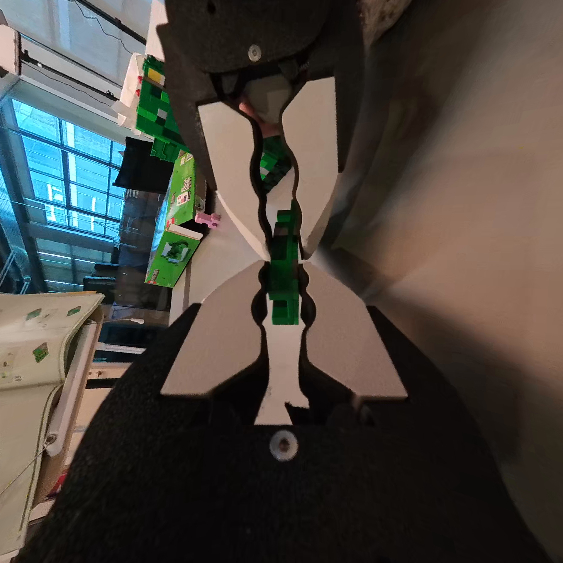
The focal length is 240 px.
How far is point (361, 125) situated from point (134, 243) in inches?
164.92

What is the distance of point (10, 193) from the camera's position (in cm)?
403.6

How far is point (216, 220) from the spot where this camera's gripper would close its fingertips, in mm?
335

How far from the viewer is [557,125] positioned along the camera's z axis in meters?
0.092

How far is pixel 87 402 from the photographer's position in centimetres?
292.1

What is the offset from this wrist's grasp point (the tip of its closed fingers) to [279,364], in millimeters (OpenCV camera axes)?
(-2, 83, 65)

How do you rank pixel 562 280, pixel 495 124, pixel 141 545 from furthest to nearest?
pixel 495 124 > pixel 562 280 > pixel 141 545

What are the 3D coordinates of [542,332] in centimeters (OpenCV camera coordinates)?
(9.4, 1.9, 8.5)

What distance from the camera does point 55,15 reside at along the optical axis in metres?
2.773

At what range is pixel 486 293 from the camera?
0.100m

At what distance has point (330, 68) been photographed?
0.107 meters

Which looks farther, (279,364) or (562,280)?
(279,364)

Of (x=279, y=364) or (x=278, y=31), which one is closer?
(x=278, y=31)

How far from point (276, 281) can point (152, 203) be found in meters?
4.262

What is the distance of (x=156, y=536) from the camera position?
0.126ft

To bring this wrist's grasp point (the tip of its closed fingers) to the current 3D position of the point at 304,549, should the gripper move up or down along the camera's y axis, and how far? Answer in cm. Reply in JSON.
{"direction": "down", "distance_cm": 5.1}

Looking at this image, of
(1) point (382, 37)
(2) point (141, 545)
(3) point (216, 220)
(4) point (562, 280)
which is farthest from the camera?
(3) point (216, 220)

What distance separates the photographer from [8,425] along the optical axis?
1.048 feet

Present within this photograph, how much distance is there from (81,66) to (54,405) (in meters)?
4.807

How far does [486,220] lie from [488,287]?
0.099 feet

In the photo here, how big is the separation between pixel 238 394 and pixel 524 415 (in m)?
0.103

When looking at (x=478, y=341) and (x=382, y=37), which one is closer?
(x=478, y=341)

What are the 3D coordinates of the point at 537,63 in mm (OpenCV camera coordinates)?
(109, -93, 100)

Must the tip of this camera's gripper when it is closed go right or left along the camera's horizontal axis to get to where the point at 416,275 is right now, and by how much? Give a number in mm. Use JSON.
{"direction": "right", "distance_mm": 72}

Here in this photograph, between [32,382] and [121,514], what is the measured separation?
493mm

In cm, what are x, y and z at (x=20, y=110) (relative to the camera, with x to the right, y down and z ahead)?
(-386.3, -252.4, 349.1)

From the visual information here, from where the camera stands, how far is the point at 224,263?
1.234ft
